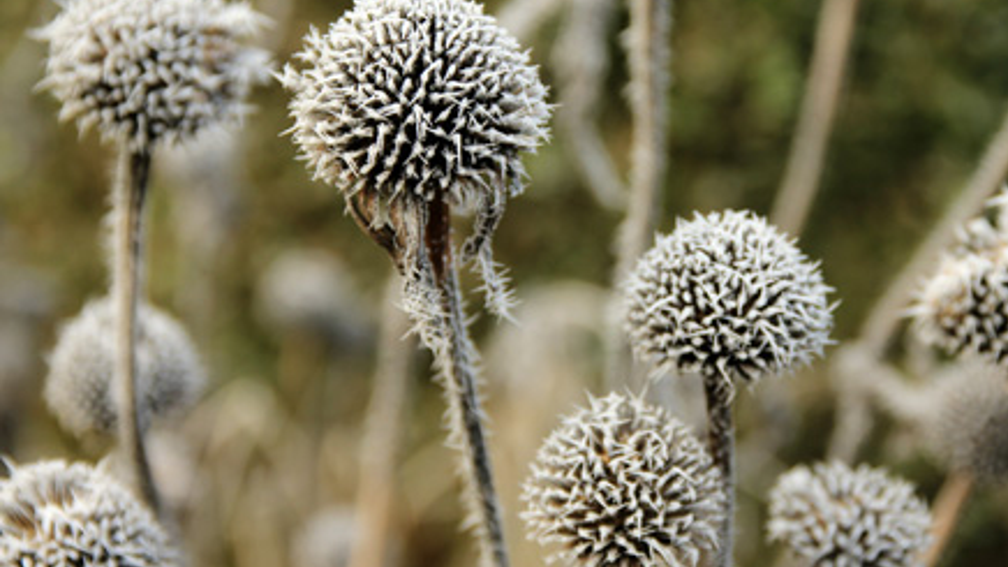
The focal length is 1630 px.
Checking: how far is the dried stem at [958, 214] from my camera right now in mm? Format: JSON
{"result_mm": 323}
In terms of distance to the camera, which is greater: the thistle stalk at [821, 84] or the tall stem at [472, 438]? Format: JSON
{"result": "thistle stalk"}
